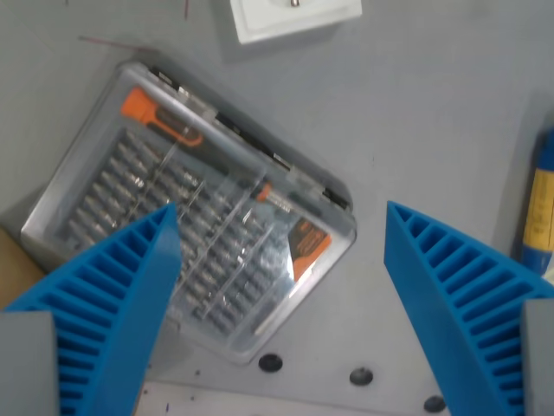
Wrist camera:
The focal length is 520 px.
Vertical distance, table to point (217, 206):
1.9 centimeters
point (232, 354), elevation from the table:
2.5 centimeters
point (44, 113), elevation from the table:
0.0 centimeters
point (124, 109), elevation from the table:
1.7 centimeters
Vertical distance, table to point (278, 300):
2.3 centimeters
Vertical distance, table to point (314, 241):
2.5 centimeters
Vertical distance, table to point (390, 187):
0.0 centimeters
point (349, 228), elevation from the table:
2.1 centimeters
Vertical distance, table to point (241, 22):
4.7 centimeters
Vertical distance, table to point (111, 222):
1.8 centimeters
